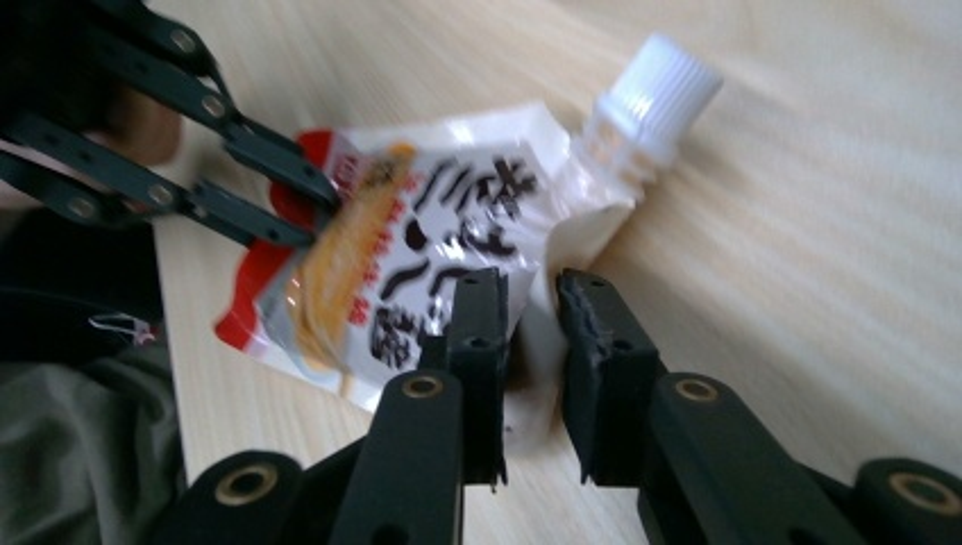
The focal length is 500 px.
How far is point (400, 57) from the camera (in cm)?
19.2
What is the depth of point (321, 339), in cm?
14.9
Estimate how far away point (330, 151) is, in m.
0.19
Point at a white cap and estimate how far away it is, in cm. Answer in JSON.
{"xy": [663, 91], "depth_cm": 9.9}
